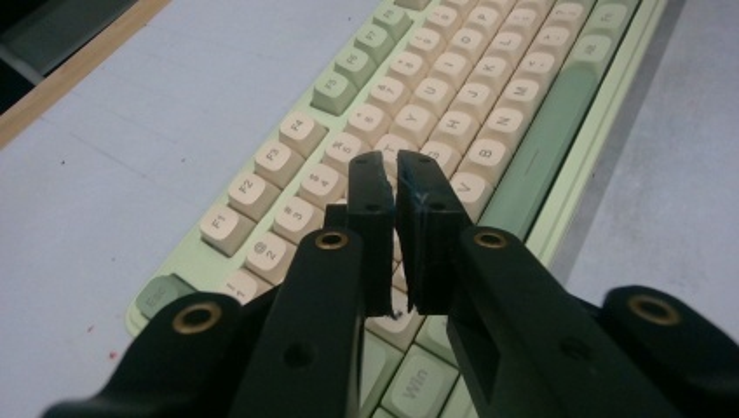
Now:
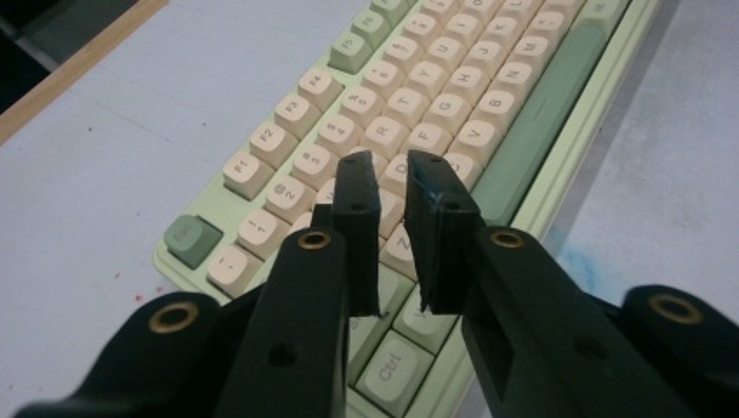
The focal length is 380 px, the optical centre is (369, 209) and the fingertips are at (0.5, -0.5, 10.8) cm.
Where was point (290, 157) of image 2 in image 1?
[269, 211]
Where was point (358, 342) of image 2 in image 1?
out of view
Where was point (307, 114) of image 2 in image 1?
[289, 162]
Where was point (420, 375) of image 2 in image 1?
out of view
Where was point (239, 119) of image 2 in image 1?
[220, 154]
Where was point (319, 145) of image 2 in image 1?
[301, 198]
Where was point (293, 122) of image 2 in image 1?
[274, 172]
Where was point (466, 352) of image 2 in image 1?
out of view
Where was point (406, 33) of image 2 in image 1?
[392, 73]
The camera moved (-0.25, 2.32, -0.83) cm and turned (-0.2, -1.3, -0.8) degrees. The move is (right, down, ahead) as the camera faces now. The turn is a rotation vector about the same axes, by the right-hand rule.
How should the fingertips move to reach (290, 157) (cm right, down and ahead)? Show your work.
Same point in image 1: (269, 211)
Lens distortion: small
Corrected for the turn = (269, 211) rotated by (0.2, 1.3, 0.8) degrees = (278, 208)
Parallax in y = 208 - 157 = 51 px
Pixels from centre = 208 - 209 = -1 px
Depth = (focal length * move down - pixels from centre * move ahead) / parallax = (380 * 2.32 - (-1) * (-0.83)) / 51 = (881.6 - 0.83) / 51 = 880.77 / 51 = 17.3 cm
Right of the camera = (x - centre x) * depth / focal length = (290 - 369) * 17.3 / 380 = -3.6 cm
Down from the camera = (y - centre y) * depth / focal length = (157 - 209) * 17.3 / 380 = -2.4 cm
Offset = (right, down, depth) - fingertips = (-3.6, -2.4, 17.3) - (0.5, -0.5, 10.8) = (-4.1, -1.9, 6.5) cm
Is that point where the fingertips would close? no
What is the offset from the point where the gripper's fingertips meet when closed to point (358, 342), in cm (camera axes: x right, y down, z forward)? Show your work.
Same point in image 1: out of view, so can't triangulate
Depth ~ 12.7 cm
Right of the camera = (x - centre x) * depth / focal length = (358 - 369) * 12.7 / 380 = -0.4 cm
Down from the camera = (y - centre y) * depth / focal length = (342 - 209) * 12.7 / 380 = 4.4 cm
Offset = (right, down, depth) - fingertips = (-0.4, 4.4, 12.7) - (0.5, -0.5, 10.8) = (-0.9, 4.9, 1.9) cm
Is that point where the fingertips would close? no
